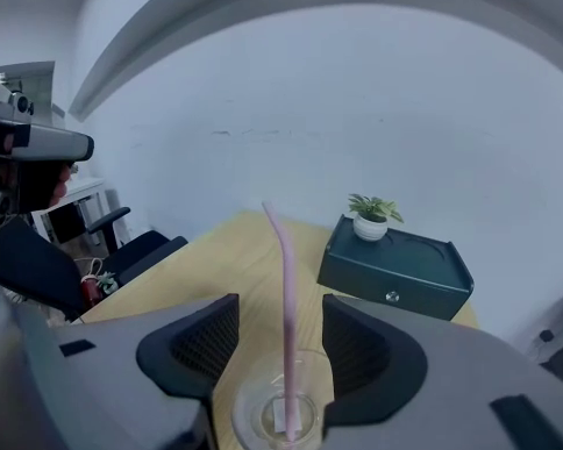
**Estimate depth: the spot at pixel (x=169, y=58). Give it in millimeters.**
438 mm

**Estimate depth: the spot at pixel (x=204, y=220). Give it in millimeters.**
699 mm

**Estimate depth: the spot at pixel (x=144, y=87). Give it in millimeters.**
543 mm

**Estimate depth: the spot at pixel (x=411, y=195). Give it in millimeters.**
361 mm

